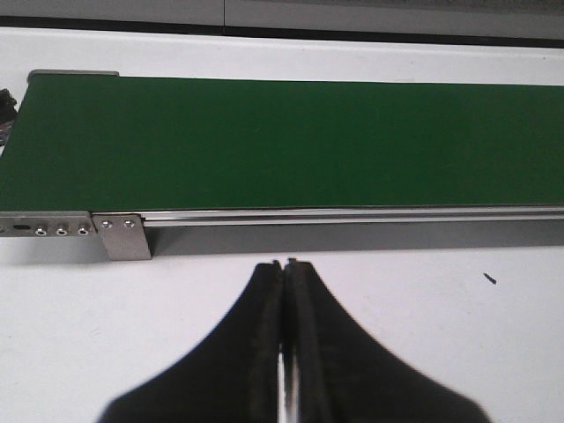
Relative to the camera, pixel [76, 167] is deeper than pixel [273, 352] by 0.26 m.
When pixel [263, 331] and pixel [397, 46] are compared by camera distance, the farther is pixel [397, 46].
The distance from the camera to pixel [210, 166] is 0.35 m.
